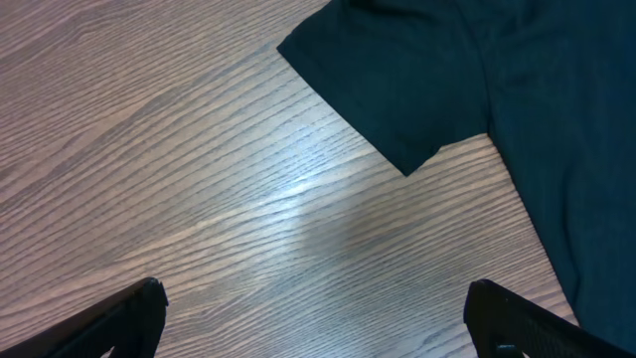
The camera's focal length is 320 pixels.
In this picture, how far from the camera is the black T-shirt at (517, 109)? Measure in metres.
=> 0.263 metres
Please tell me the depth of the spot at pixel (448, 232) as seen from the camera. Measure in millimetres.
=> 269 millimetres
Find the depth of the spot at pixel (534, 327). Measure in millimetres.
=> 67 millimetres
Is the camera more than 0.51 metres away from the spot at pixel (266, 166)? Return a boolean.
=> false
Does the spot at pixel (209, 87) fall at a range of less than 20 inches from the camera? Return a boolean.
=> true
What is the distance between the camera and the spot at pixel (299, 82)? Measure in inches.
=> 11.0 inches
